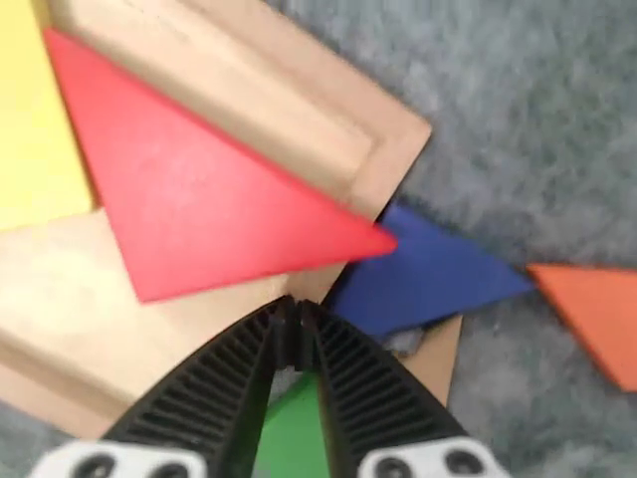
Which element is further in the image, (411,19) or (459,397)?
(459,397)

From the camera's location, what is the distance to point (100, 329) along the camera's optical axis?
12.5cm

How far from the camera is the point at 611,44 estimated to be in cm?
12.2

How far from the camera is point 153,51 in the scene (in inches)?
4.46

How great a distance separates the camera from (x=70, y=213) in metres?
0.11

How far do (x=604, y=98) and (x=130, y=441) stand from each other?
0.14 m

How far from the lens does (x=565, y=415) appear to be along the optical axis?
0.468 ft

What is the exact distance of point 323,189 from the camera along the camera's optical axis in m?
0.12

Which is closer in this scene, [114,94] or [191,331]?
[114,94]

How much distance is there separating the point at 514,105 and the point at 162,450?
4.58 inches

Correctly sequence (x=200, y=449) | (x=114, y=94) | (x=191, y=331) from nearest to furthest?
(x=200, y=449) < (x=114, y=94) < (x=191, y=331)

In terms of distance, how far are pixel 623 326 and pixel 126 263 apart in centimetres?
13.9

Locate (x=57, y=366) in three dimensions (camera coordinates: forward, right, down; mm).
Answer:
(126, -76, 36)

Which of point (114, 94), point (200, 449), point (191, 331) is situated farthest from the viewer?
point (191, 331)

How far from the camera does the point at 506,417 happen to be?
0.14 m

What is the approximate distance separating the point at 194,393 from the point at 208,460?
1.6 cm

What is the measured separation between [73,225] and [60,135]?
0.96 inches

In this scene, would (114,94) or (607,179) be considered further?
(607,179)

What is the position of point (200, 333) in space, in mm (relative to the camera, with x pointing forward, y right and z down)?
(127, -36, 27)

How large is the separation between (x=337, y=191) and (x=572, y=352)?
0.290 ft

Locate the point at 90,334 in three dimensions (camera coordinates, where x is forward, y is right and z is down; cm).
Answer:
(12.6, -6.6, 2.6)

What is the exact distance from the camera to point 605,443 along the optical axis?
145 mm

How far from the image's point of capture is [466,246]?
0.12m
